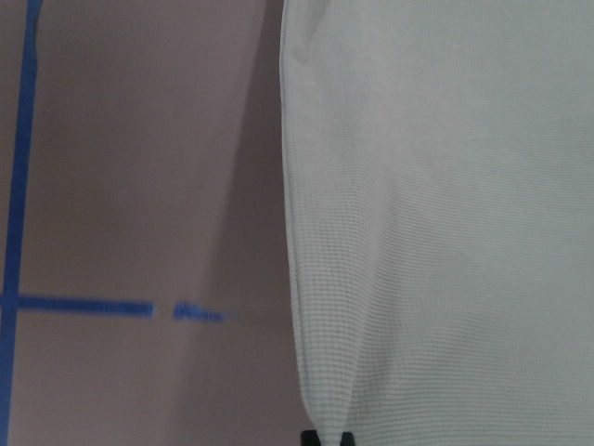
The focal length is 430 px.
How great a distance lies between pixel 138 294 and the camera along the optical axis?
27.7 cm

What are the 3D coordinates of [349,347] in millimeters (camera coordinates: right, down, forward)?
(19, 46, 162)

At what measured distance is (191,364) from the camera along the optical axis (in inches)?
10.97

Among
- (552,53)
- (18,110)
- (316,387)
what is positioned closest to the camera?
(316,387)

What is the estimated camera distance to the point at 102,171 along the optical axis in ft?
0.91

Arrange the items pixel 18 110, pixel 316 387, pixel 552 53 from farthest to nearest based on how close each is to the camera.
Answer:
pixel 552 53 > pixel 18 110 > pixel 316 387

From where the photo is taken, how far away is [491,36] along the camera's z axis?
0.939 ft

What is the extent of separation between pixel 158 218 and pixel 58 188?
6.6 cm

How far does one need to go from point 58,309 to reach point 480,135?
29.4 centimetres

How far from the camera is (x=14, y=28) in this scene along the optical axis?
0.887 ft

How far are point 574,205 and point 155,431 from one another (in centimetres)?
31.1

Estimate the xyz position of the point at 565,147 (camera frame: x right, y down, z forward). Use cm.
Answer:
(17.9, -5.2, 28.7)

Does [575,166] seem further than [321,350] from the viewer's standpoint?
Yes

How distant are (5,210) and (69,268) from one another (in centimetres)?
5.1

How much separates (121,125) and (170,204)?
59 millimetres

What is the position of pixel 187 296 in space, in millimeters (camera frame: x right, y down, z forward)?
(-71, 46, 279)

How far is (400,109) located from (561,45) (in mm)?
121

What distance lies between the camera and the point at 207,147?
0.28 m

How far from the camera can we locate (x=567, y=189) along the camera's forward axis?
0.29m

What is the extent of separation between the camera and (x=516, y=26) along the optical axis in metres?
0.29

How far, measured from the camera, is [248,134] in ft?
0.92
